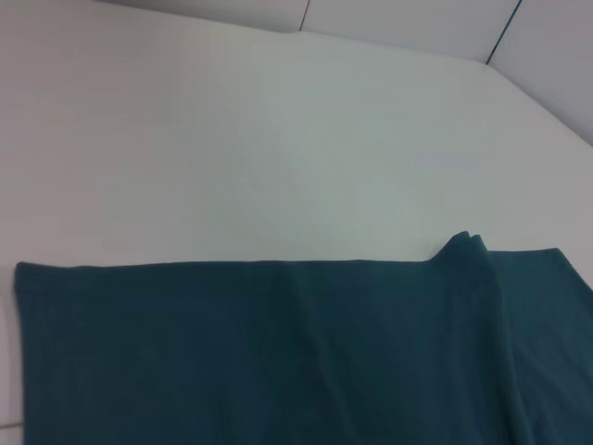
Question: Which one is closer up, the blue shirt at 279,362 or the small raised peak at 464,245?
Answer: The blue shirt is nearer.

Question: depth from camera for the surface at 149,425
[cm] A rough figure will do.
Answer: 29 centimeters, roughly.

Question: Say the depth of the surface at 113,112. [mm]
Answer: 507 millimeters from the camera.

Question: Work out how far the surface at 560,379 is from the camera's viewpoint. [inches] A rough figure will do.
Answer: The surface at 560,379 sits about 16 inches away.

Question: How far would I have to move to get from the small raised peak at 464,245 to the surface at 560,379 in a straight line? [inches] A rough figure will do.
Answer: I get 5 inches.

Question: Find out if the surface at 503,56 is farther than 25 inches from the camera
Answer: Yes.

